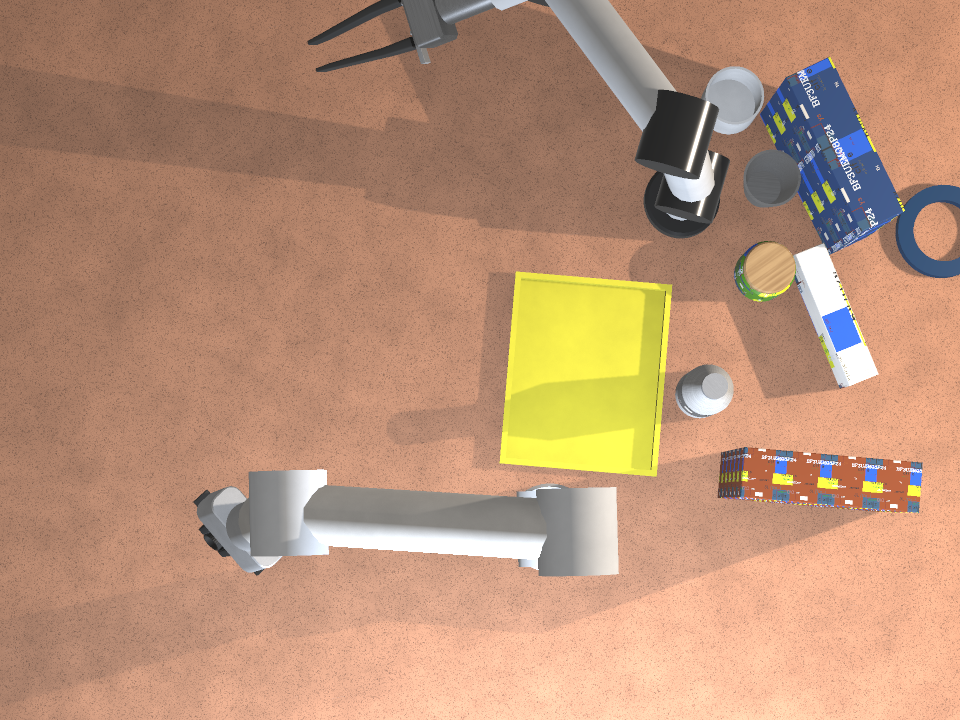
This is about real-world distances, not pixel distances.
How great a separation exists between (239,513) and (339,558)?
0.46 metres

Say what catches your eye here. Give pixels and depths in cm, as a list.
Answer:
- box [831, 156]: 307.4 cm
- cup [771, 179]: 336.4 cm

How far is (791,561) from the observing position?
334.3 cm

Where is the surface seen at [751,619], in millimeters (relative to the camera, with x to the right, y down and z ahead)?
(336, 321, 3340)

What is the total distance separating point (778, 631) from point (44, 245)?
102.9 centimetres

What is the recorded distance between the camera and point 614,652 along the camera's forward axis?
10.950 ft

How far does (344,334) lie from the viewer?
3.36m

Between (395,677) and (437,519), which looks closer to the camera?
(437,519)

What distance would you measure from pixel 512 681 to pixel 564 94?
0.73m

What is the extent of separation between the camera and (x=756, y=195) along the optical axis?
11.035 feet

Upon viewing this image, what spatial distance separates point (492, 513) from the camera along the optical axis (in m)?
2.77

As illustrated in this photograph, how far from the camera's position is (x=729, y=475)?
320.8 centimetres

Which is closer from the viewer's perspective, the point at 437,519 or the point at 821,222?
the point at 437,519

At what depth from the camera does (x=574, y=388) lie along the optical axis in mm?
3352

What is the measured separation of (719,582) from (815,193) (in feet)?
1.63

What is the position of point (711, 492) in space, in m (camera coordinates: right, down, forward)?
(0.287, 0.164, 3.348)

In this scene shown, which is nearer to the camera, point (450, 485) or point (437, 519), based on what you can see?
point (437, 519)

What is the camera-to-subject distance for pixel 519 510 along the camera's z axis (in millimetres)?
2766
